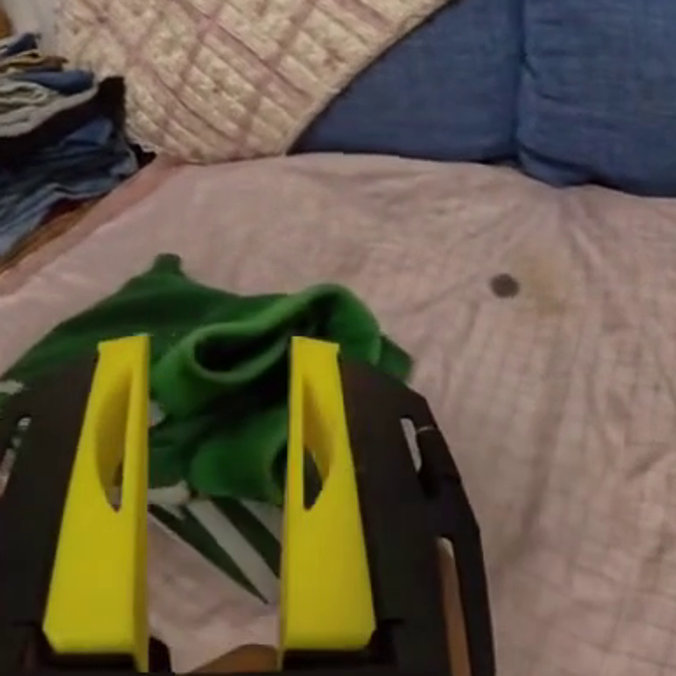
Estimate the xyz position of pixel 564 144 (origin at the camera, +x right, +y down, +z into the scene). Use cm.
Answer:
(53.1, -43.3, 103.3)

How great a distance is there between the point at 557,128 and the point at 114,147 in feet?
4.36

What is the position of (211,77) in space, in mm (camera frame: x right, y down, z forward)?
(-350, -779, 1311)

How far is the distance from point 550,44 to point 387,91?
0.41 metres

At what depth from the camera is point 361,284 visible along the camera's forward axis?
2.841ft

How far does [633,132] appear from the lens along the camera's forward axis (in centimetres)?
92.6

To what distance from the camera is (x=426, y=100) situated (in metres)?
1.13

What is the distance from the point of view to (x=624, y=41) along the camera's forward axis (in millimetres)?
854

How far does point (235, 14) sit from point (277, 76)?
0.23 metres

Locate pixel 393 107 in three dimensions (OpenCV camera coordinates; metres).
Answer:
(0.155, -0.574, 1.170)

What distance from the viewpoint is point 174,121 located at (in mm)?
1441

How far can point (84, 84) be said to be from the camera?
1423mm

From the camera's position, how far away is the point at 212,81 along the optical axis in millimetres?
1313

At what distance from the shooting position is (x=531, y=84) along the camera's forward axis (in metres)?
1.03

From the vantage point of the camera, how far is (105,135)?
1.43m
